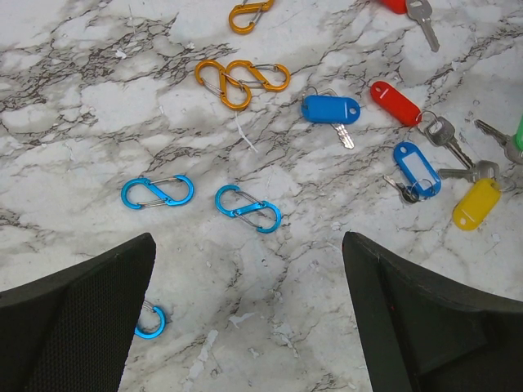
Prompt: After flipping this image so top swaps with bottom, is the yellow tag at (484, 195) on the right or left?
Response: right

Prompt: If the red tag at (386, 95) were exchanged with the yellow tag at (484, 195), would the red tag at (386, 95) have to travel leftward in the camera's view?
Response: no

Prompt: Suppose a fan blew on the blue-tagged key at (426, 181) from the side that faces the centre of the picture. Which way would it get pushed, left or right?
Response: right

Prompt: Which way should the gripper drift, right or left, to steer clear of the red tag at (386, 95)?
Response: left

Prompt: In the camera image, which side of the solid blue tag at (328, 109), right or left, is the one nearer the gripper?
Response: left

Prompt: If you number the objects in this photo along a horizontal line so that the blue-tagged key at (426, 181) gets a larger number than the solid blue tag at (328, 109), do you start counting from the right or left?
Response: left

